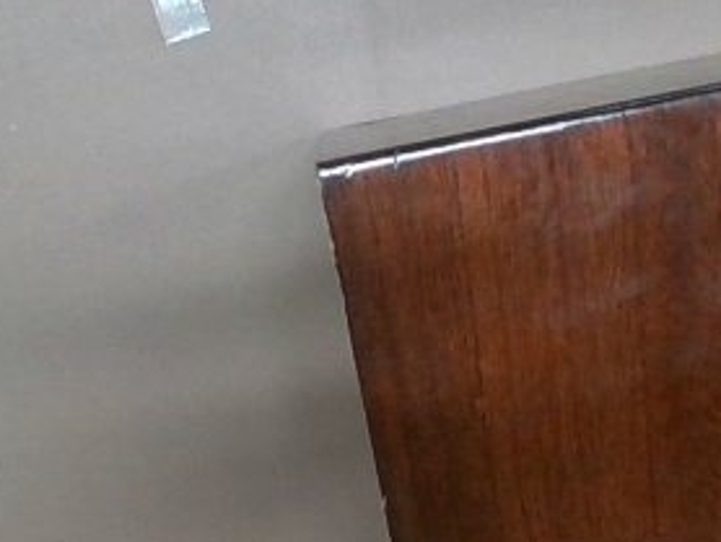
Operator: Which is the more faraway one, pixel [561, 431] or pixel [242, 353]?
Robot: Pixel [242, 353].
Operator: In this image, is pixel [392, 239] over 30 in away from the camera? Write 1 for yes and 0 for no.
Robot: 0
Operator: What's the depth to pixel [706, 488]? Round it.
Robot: Around 13 in.
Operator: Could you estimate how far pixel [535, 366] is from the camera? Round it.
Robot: Around 13 in.
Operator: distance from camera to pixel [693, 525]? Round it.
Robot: Around 13 in.
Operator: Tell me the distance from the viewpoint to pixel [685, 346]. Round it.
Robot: Around 13 in.
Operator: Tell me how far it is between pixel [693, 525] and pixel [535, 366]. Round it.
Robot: Around 3 in.
